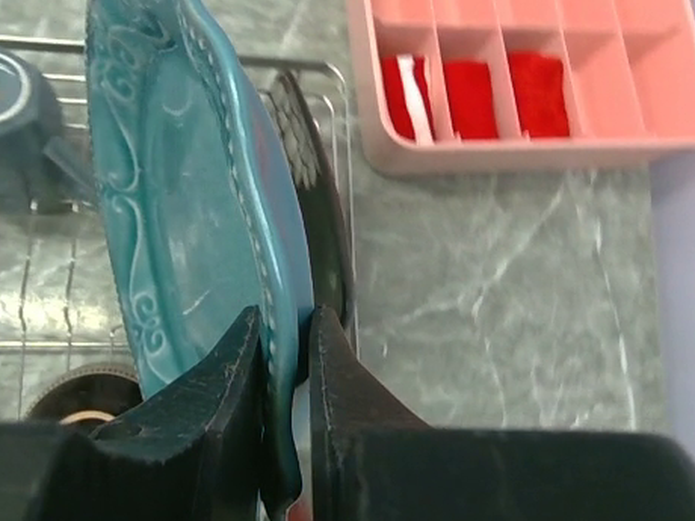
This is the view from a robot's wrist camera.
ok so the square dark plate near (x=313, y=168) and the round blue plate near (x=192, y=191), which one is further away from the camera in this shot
the square dark plate

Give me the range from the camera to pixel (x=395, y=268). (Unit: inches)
20.2 in

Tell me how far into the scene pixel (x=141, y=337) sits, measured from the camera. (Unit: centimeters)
25.0 cm

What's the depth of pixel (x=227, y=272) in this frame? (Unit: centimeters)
18.9 cm

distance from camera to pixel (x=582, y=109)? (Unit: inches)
23.0 in

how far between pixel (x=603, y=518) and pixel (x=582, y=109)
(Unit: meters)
0.614 m

